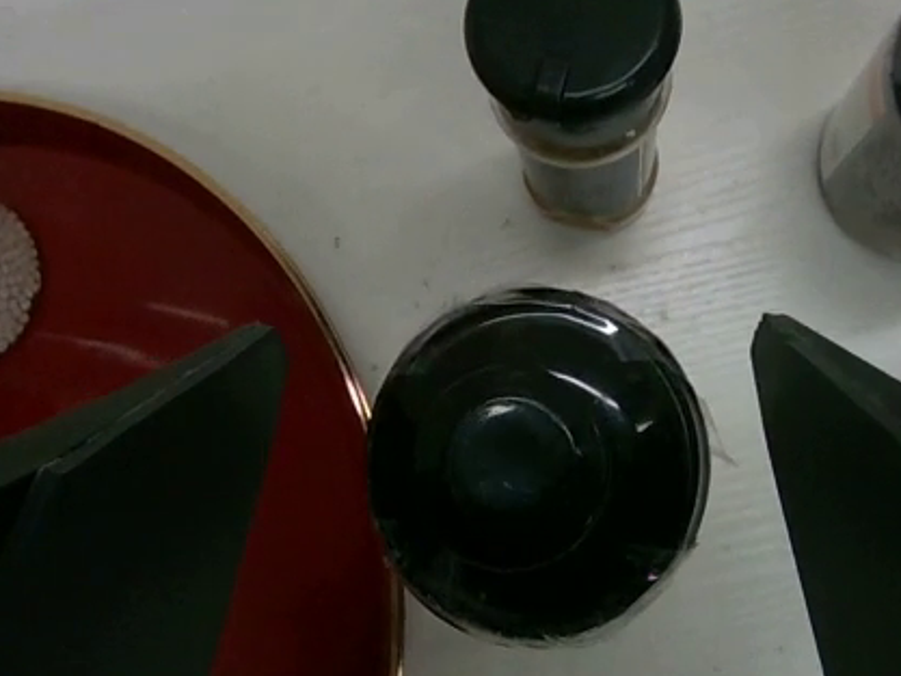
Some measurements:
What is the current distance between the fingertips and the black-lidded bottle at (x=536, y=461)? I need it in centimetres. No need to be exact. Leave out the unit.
5
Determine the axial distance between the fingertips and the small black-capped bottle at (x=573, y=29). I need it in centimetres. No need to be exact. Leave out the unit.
5
